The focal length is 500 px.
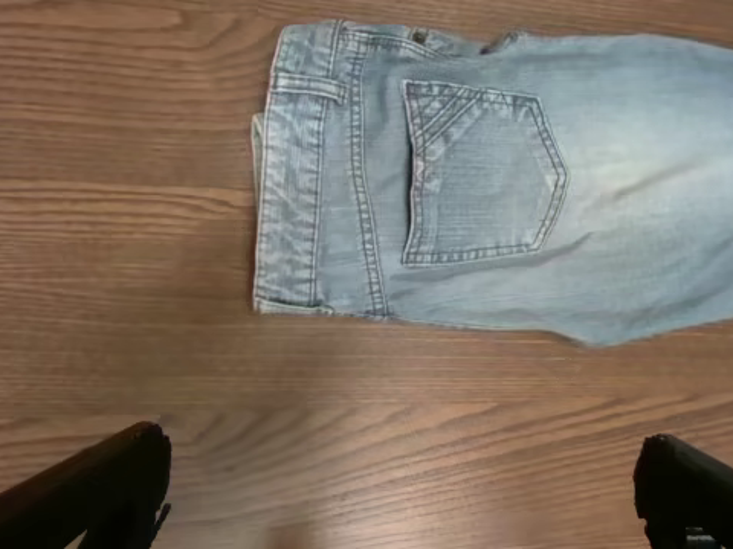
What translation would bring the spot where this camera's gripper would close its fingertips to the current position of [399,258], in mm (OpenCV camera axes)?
(18, -46, 271)

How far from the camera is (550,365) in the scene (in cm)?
39.5

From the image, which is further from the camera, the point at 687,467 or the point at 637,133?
the point at 637,133

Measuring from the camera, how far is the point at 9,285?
0.353 meters

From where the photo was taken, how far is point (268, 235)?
0.337m

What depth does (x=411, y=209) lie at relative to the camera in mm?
354

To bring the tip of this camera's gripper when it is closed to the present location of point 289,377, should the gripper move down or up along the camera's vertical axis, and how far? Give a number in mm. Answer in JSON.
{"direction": "down", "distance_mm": 43}

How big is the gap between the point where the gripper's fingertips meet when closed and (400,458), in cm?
31.1

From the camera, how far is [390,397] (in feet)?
1.255

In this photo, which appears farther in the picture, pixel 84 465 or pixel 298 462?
pixel 298 462

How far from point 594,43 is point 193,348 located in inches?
15.07

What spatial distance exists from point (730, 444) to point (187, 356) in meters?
0.468

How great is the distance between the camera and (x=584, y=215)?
14.93 inches

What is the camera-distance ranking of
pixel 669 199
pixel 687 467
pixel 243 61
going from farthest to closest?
1. pixel 669 199
2. pixel 243 61
3. pixel 687 467

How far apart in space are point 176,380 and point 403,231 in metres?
0.195

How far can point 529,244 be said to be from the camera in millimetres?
378

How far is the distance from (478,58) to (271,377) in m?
0.283

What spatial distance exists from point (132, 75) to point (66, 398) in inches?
9.01

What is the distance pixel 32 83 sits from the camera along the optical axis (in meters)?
0.349

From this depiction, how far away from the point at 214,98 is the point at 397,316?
8.07 inches

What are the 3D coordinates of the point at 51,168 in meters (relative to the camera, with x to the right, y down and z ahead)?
(-0.213, -0.072, 0.352)

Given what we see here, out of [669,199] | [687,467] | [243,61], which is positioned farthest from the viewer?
[669,199]

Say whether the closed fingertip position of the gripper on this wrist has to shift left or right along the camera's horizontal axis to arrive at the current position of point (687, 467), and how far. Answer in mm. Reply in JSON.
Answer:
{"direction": "right", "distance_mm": 45}

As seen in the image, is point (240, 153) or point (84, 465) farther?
point (240, 153)

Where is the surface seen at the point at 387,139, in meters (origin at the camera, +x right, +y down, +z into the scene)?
(0.015, -0.096, 0.352)

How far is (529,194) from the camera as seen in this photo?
36.9 cm

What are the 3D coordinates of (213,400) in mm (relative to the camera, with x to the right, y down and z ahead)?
(-110, 91, 369)
